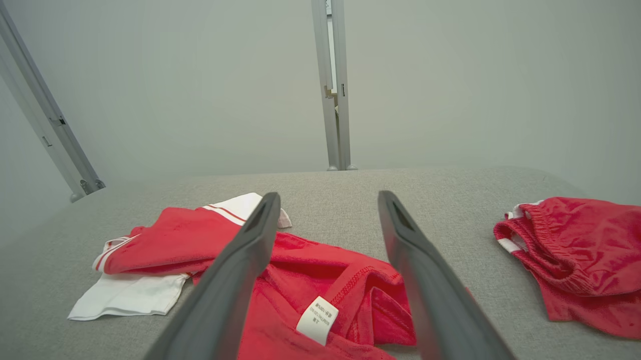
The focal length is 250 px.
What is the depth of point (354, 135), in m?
0.783
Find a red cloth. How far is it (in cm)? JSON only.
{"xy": [579, 253], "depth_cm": 22.9}
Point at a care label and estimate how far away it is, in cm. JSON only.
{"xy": [314, 323], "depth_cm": 18.6}
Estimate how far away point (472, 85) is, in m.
0.663
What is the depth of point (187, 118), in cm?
82.7
